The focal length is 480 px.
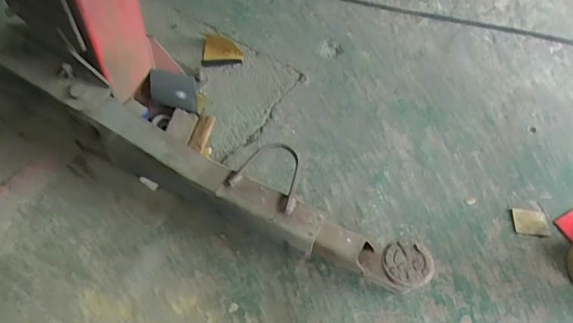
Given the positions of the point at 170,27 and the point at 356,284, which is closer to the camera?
the point at 356,284

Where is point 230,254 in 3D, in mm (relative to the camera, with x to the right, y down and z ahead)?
(-152, 251, 1289)

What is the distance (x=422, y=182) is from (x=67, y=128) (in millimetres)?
1083

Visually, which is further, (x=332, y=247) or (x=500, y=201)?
(x=500, y=201)

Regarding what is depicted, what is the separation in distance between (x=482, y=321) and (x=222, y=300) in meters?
0.658

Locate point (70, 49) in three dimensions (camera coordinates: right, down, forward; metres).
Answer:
(-0.570, -0.296, 1.262)

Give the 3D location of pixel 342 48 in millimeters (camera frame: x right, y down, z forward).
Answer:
(206, -414, 1754)

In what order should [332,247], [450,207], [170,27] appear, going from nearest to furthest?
[332,247], [450,207], [170,27]

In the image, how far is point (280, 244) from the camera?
4.147 feet

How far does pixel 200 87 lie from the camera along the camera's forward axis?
1642 mm

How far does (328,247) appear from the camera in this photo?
1.219 meters

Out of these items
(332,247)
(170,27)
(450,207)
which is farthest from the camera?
(170,27)

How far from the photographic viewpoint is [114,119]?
1271 mm

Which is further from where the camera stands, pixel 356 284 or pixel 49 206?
pixel 49 206

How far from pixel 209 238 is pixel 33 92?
709 millimetres

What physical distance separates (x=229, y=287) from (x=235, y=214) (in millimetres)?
188

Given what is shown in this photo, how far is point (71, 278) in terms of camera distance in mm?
1240

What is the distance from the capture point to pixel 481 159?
145.0cm

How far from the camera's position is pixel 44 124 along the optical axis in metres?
1.482

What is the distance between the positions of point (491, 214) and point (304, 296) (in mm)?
586

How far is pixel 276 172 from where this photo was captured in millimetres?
1409

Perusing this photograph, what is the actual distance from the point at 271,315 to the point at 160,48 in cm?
87.1

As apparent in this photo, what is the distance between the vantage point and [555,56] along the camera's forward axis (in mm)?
1678
